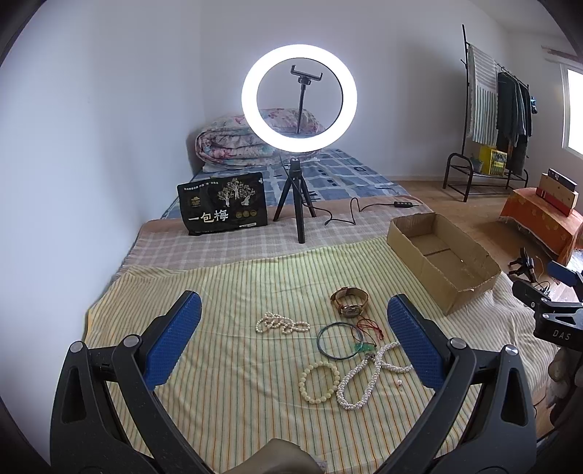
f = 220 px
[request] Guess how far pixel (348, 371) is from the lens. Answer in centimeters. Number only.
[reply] 26.0
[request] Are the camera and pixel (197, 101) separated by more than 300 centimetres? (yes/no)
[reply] No
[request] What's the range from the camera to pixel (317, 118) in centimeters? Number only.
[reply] 159.8
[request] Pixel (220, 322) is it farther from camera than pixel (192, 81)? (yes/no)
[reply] No
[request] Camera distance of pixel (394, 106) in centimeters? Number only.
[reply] 157.8
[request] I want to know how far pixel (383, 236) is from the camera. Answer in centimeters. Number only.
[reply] 54.1
